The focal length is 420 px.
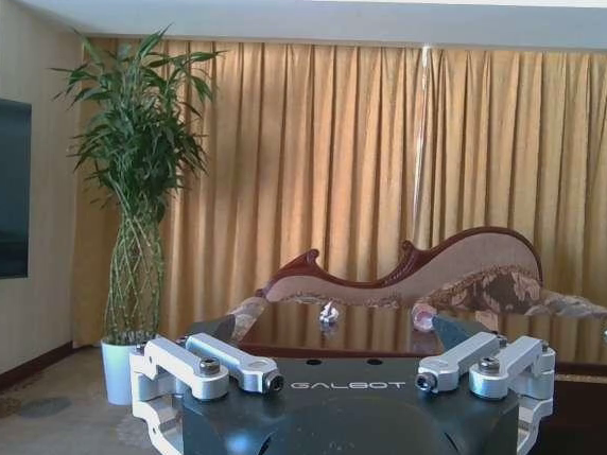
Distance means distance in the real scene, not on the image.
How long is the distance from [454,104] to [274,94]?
52.04 inches

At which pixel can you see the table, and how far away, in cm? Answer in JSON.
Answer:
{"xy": [397, 336], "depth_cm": 101.5}

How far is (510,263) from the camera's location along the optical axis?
93.45 inches

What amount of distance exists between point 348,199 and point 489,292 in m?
1.208

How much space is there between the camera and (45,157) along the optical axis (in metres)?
2.793

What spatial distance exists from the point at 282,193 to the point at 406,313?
2.013m

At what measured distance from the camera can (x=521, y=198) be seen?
3.005m

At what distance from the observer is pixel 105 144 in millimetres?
2320

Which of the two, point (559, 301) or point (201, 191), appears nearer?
point (559, 301)

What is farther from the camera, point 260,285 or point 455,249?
point 260,285

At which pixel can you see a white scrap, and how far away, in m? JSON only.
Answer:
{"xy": [327, 312], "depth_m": 1.132}

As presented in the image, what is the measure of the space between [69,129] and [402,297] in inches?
101.76

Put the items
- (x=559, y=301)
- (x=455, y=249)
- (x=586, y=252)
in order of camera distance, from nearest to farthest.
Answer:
(x=559, y=301) → (x=455, y=249) → (x=586, y=252)

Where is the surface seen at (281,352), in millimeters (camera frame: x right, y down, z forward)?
(-47, 272, 909)

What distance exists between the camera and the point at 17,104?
88.38 inches

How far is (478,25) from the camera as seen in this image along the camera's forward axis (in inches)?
99.16

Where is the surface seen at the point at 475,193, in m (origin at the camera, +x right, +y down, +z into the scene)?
(1.266, -0.249, 3.030)

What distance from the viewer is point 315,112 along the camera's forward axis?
307.4 centimetres

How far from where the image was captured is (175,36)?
2.996 metres
